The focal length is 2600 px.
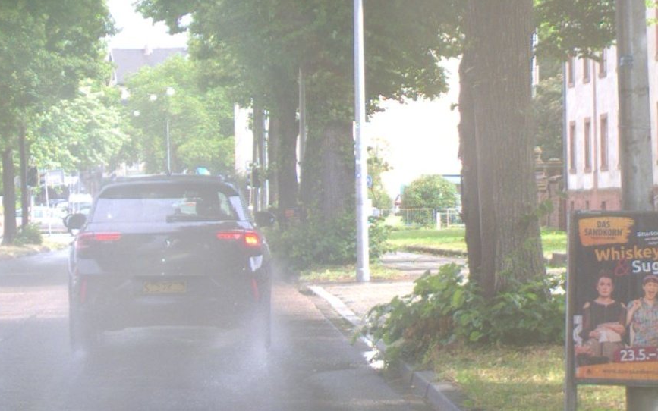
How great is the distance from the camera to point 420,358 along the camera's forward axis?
19.3m

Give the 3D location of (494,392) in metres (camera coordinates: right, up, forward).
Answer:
(1.04, -1.16, 16.32)

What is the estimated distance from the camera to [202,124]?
21.6m

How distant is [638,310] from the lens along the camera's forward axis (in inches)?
523

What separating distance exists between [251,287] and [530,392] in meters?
5.73

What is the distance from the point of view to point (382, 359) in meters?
21.1

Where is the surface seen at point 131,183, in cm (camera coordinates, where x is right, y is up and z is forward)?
(-164, 18, 2159)

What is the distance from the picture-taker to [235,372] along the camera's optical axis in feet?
70.9

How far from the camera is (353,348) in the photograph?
21690 millimetres

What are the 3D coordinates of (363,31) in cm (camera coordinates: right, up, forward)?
(57, 288, 4339)

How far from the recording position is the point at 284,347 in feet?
70.7

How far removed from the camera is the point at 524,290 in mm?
19352

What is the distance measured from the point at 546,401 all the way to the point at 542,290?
3724 mm

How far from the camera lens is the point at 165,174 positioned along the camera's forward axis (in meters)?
21.6
